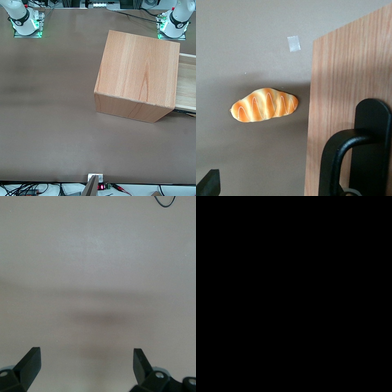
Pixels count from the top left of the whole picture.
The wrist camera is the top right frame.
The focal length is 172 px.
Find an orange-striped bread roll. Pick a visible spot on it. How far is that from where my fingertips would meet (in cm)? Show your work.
Where the fingertips would meet: at (269, 163), depth ≈ 16.3 cm
Orange-striped bread roll: at (263, 105), depth ≈ 32.1 cm
Ahead = object depth − fingertip depth = 32.1 − 16.3 = 15.8 cm
Right of the fingertips ≈ -2.1 cm
Down from the fingertips ≈ -5.8 cm
Total distance = √(ahead² + right² + down²) = √(15.8² + (-2.1)² + (-5.8)²) = 17.0 cm
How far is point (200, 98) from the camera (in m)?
0.321
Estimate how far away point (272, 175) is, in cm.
38.7
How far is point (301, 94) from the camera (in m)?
0.379
